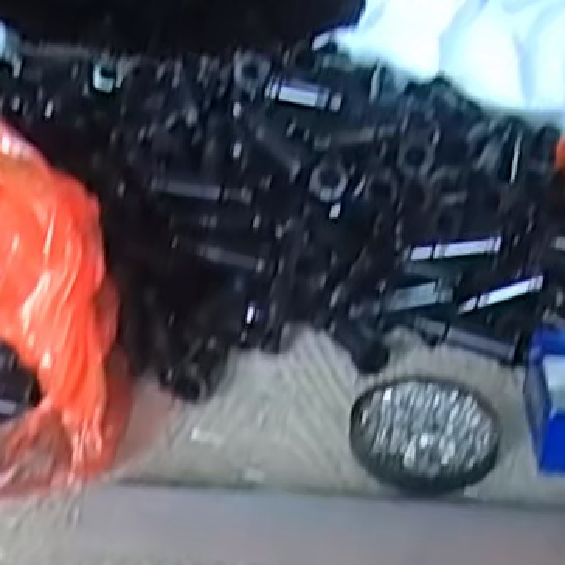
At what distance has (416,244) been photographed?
66.5cm

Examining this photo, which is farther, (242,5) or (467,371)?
(242,5)

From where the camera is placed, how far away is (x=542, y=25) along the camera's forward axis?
2.862 ft

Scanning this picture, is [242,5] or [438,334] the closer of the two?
[438,334]

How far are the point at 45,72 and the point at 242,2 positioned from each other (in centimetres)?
20.2

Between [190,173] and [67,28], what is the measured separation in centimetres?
48.1

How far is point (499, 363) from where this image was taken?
0.638 m

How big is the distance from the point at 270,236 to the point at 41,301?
0.175 m

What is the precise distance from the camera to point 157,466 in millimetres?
556

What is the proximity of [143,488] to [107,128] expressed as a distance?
0.329 m

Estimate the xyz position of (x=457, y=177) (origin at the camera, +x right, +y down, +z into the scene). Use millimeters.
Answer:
(123, -74, 700)

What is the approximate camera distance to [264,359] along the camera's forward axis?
0.641m

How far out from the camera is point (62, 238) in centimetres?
54.6

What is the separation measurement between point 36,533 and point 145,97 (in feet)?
1.196

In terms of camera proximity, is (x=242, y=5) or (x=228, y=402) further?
(x=242, y=5)

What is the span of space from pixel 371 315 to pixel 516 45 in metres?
0.333

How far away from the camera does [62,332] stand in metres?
0.547

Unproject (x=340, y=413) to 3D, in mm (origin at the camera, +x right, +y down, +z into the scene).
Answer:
(35, 79, 600)

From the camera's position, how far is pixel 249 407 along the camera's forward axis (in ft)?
1.982

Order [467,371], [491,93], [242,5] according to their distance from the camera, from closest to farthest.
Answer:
1. [467,371]
2. [491,93]
3. [242,5]

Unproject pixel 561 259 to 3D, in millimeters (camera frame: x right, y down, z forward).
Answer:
(191, -16, 678)

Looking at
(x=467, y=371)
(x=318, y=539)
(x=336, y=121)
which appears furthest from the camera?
(x=336, y=121)

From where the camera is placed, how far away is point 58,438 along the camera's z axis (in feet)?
1.756
